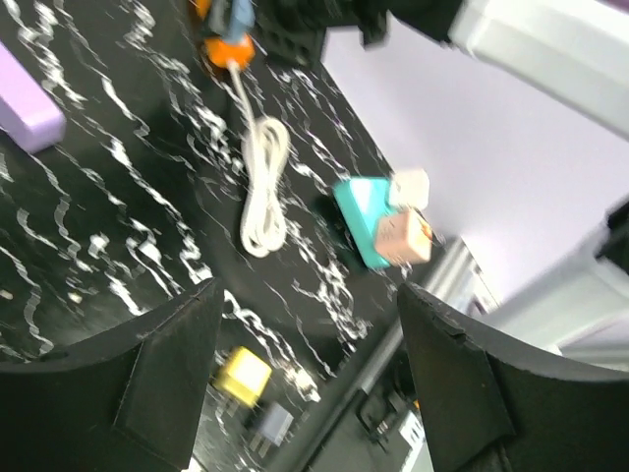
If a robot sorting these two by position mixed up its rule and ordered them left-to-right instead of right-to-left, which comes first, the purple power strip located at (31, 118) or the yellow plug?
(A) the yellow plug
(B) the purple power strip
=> (B) the purple power strip
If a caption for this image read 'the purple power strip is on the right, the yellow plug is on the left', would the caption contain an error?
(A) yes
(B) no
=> (A) yes
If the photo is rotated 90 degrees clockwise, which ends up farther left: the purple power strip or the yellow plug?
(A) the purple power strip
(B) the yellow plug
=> (B) the yellow plug
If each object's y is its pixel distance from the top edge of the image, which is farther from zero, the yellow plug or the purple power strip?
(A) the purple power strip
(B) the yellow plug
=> (B) the yellow plug
